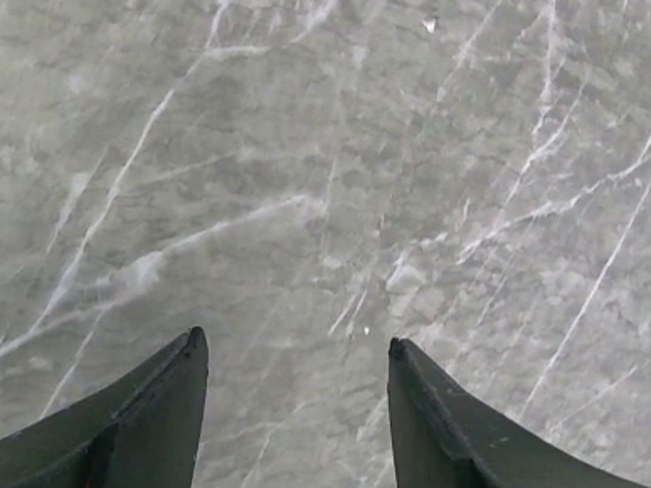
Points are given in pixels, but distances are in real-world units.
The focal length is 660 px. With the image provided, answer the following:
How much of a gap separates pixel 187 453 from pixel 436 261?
0.25 m

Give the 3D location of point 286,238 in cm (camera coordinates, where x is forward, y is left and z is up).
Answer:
(30.9, 1.8, 0.3)

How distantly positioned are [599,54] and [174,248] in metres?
0.29

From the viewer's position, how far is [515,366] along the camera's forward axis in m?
0.40

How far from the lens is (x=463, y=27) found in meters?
0.35

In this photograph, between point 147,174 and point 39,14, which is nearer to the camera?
point 39,14

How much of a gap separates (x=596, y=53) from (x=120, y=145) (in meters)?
0.29

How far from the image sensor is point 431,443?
0.298 feet

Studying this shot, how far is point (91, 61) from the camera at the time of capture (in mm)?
255

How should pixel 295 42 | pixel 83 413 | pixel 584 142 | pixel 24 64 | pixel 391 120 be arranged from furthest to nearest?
pixel 584 142 → pixel 391 120 → pixel 295 42 → pixel 24 64 → pixel 83 413

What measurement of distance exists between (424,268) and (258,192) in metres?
0.11

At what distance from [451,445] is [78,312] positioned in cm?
21.3

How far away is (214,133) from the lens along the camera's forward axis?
0.28 meters

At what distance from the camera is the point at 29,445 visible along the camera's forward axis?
8.3cm

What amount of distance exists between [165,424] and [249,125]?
0.20 meters

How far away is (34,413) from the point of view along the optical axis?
260mm

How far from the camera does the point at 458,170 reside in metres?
0.36

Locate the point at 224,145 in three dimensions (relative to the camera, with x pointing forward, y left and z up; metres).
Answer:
(0.288, 0.044, 0.043)

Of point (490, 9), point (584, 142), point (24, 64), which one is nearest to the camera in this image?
point (24, 64)

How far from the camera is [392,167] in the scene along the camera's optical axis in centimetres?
33.6

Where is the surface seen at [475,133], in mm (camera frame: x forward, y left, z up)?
(362, -82, 60)

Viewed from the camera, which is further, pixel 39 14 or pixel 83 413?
pixel 39 14
